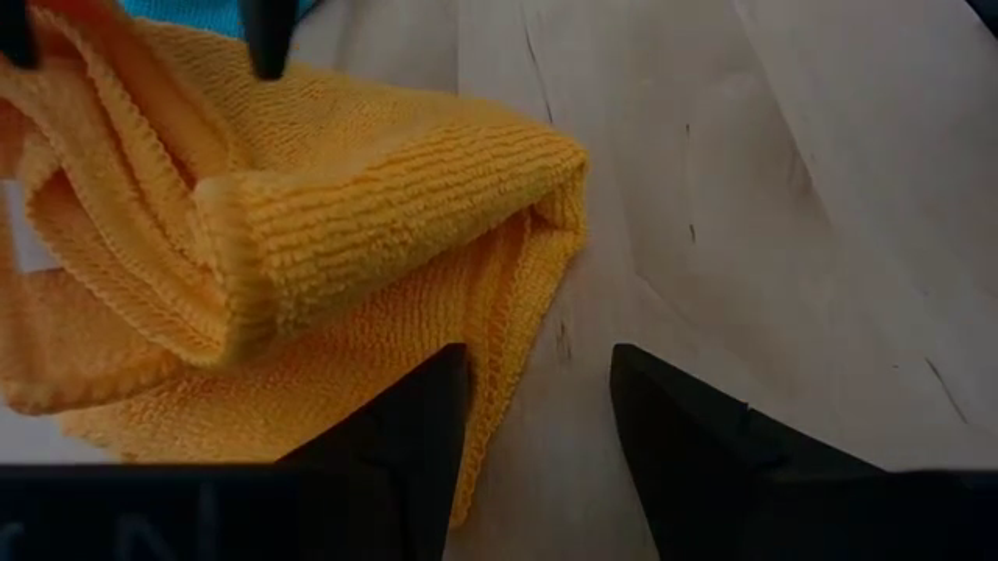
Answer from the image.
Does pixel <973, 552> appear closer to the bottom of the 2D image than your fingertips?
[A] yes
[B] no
A
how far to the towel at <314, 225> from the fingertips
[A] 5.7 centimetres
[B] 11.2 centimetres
A
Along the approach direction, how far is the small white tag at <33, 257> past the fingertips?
0.6 centimetres
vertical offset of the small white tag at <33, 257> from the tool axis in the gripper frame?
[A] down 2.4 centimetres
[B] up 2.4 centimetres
B
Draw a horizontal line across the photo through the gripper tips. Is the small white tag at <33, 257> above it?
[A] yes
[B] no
A
